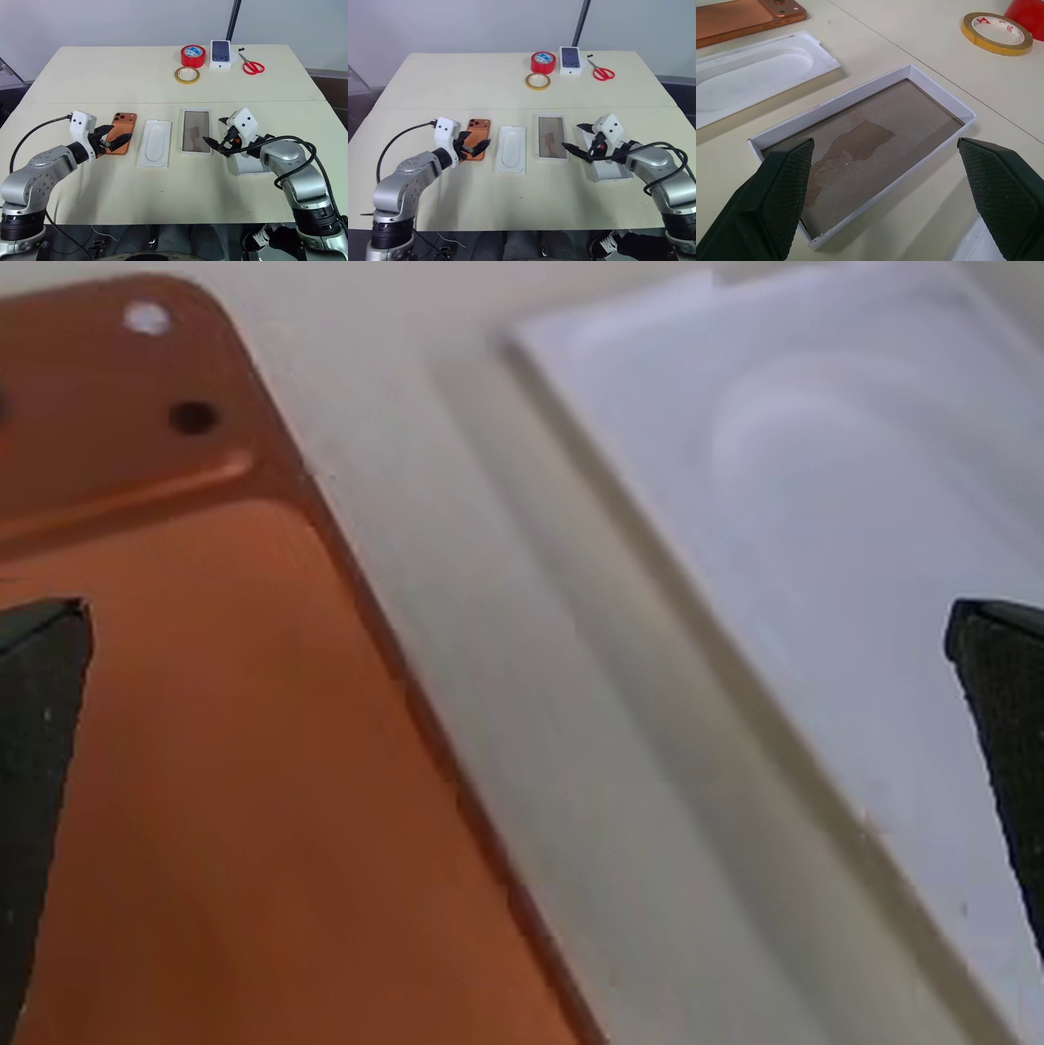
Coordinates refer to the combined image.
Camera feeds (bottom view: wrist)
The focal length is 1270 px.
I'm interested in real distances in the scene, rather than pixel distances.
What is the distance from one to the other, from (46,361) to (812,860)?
0.420 feet

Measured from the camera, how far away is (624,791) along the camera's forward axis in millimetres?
174

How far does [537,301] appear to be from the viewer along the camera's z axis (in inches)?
8.69

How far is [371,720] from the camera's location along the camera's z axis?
16.2 cm

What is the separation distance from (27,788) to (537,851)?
8.9cm

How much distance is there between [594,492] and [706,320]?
49 mm

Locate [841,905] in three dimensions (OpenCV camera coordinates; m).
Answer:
(0.041, 0.033, 0.173)

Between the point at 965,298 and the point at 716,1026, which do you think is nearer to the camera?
the point at 716,1026

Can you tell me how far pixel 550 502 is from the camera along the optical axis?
0.20m

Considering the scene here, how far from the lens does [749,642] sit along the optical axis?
0.631ft

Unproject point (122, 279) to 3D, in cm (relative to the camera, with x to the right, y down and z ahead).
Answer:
(-6.2, -5.8, 18.7)

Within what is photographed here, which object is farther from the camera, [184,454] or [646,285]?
[646,285]

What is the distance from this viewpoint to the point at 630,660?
186 millimetres

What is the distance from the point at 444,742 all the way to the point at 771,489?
7.6 cm

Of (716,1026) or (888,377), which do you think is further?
(888,377)

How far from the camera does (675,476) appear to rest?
0.21 metres

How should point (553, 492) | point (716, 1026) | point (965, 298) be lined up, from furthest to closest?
1. point (965, 298)
2. point (553, 492)
3. point (716, 1026)

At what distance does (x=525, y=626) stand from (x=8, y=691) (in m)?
0.11

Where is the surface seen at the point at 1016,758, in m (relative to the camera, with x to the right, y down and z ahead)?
(0.037, 0.008, 0.098)

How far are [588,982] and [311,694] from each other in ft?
0.16

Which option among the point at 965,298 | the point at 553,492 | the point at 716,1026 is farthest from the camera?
the point at 965,298

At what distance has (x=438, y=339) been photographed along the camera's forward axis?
0.21 metres

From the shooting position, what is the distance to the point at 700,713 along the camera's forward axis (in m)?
0.18
